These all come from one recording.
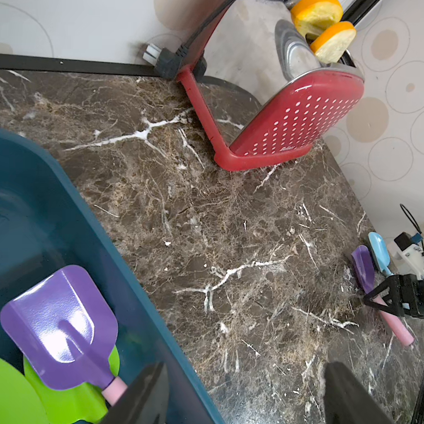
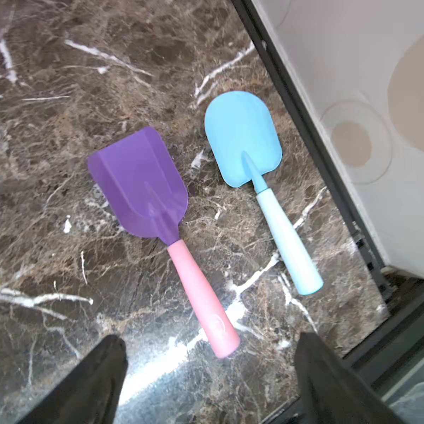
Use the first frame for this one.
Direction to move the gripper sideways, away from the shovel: right.
